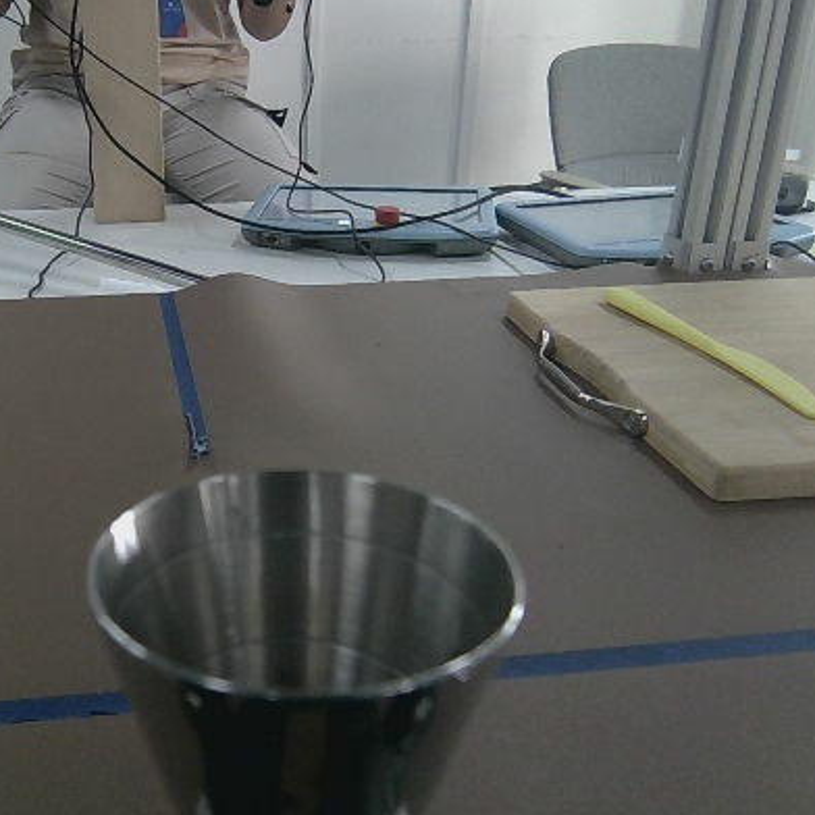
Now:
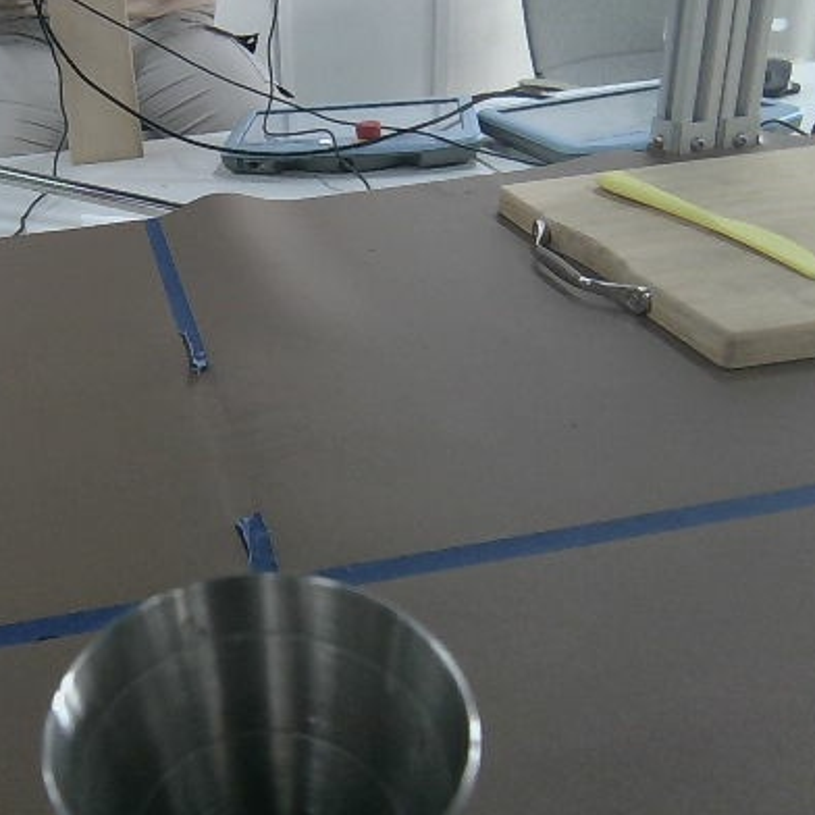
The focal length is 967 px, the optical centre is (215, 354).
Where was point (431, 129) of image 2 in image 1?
[449, 219]
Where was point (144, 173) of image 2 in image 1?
[164, 238]
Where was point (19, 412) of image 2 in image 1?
[19, 482]
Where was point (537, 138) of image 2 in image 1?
[552, 237]
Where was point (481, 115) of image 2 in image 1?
[499, 209]
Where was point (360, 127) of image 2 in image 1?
[380, 212]
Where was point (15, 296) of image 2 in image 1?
[26, 360]
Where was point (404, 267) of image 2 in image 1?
[408, 365]
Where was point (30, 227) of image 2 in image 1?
[47, 283]
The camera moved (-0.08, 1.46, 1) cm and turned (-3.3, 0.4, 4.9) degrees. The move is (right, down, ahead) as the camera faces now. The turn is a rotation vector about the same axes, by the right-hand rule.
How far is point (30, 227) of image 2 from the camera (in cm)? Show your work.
Same point in image 1: (47, 283)
Lens distortion: small
With the camera's turn undone = (47, 283) rotated by (3.3, -0.4, -4.9) degrees = (31, 242)
Disparity in y = 242 - 227 = 15 px
Pixels from centre = 242 - 354 = -112 px
Depth = (focal length * move down - pixels from centre * move ahead) / disparity = (967 * 1.46 - (-112) * 1) / 15 = (1411.82 - (-112)) / 15 = 1523.82 / 15 = 101.6 cm
